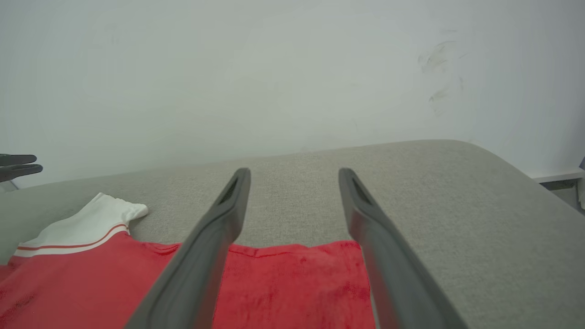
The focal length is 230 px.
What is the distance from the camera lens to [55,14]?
1.566ft

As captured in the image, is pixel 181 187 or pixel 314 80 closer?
pixel 181 187

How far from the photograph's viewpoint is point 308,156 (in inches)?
16.51

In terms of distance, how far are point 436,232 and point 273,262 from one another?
17.4 cm

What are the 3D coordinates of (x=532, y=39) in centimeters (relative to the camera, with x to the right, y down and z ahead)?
(55.1, -28.2, 47.5)

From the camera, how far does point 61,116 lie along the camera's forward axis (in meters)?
0.61

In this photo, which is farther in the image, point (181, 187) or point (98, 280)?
point (181, 187)

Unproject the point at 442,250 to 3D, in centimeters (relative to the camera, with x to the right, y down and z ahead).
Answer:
(15.0, 8.6, 21.7)

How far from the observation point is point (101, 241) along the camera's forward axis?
27.9 centimetres

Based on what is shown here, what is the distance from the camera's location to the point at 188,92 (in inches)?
22.15

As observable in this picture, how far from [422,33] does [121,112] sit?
77.0 cm

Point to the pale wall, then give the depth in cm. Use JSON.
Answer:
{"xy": [274, 69], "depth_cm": 52.9}

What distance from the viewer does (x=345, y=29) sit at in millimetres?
485

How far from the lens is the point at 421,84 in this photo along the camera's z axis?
0.54m

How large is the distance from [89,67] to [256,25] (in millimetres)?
435

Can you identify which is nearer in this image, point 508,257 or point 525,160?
point 508,257

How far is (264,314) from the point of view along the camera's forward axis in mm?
183

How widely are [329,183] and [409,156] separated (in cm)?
15.3
